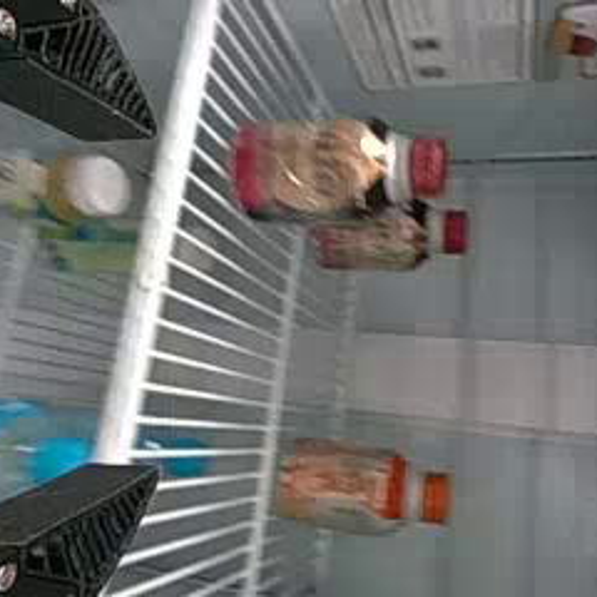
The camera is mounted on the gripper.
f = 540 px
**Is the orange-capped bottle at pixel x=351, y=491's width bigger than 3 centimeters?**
yes

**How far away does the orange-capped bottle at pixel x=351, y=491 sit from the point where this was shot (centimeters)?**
39 centimeters

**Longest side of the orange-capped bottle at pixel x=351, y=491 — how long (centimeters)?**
13 centimeters

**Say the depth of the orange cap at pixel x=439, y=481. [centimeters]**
40 centimeters

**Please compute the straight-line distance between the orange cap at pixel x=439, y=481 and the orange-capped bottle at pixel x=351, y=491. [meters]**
0.06 meters

